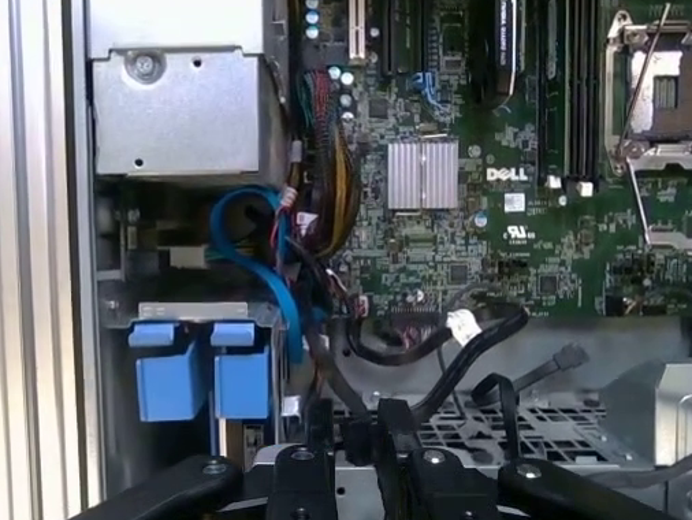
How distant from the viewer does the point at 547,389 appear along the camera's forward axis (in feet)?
1.216

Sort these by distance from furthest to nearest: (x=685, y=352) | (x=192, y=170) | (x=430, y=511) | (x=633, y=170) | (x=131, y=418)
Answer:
(x=685, y=352)
(x=633, y=170)
(x=131, y=418)
(x=192, y=170)
(x=430, y=511)

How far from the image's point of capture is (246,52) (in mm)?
196

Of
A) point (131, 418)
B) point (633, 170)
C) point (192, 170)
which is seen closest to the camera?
point (192, 170)

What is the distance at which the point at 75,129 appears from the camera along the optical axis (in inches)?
7.52

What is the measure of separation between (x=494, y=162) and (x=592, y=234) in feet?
0.260

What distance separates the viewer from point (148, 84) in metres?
0.196

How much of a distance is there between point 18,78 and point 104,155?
21.8 centimetres

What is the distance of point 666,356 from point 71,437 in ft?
1.353

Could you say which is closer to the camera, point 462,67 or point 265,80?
point 265,80

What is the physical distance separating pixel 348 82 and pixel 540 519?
11.17 inches

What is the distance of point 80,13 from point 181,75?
4.2cm

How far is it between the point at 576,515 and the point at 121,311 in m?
0.183

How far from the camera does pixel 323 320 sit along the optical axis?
0.265m

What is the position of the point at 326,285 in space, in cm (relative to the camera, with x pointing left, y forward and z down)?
(1.1, 27.9, 1.3)

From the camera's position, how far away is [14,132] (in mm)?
351

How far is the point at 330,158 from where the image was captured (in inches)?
10.39

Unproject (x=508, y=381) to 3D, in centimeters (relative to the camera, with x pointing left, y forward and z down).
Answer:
(-8.9, 30.4, 6.7)

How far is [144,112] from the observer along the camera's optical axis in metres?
0.197

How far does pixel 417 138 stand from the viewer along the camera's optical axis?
0.343 metres

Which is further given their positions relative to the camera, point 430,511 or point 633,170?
point 633,170

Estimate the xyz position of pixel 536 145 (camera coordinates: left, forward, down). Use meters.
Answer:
(-0.120, 0.347, -0.072)
